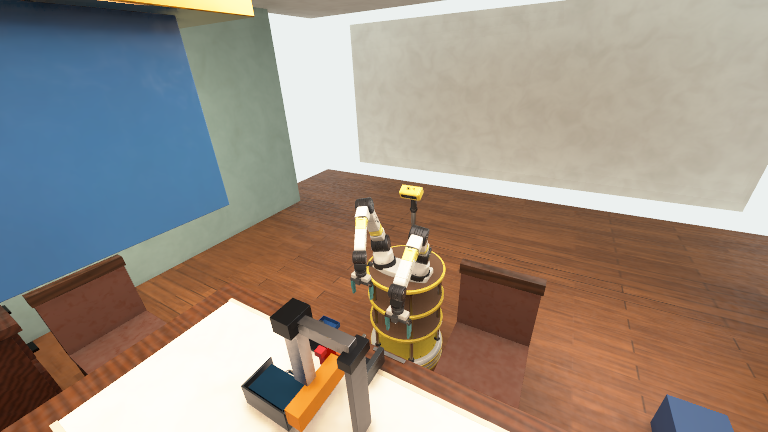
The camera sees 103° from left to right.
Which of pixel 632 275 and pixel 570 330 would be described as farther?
pixel 632 275

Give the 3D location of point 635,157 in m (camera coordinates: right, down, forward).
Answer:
(4.147, -0.965, 5.063)

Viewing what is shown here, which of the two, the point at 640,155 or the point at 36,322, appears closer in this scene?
the point at 36,322

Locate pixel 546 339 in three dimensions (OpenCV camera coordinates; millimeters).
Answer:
(1438, 1093, 2717)

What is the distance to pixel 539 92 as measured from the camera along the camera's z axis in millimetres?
5353

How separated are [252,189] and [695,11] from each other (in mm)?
6671

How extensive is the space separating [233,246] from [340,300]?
6.700 ft

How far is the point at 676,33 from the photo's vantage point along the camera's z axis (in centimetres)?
428.0

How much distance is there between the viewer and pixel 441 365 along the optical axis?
1.97 m

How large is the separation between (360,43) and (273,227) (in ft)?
14.55

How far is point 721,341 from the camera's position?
263.0 centimetres

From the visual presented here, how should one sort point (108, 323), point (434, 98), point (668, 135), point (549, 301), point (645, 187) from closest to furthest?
point (108, 323) → point (549, 301) → point (668, 135) → point (645, 187) → point (434, 98)

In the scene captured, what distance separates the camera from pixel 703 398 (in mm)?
2206

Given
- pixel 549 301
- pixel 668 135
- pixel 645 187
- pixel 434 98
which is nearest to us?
pixel 549 301

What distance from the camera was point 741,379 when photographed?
232.2cm

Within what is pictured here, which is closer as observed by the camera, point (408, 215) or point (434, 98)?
point (408, 215)

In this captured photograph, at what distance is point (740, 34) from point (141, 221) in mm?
6588

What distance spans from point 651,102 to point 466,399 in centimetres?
555.0

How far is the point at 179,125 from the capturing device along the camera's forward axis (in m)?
0.51

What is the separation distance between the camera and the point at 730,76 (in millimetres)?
4196

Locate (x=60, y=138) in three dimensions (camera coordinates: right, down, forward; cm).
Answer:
(-40.9, -9.8, 38.8)

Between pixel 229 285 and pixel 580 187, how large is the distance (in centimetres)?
590.6

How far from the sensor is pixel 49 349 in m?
2.83
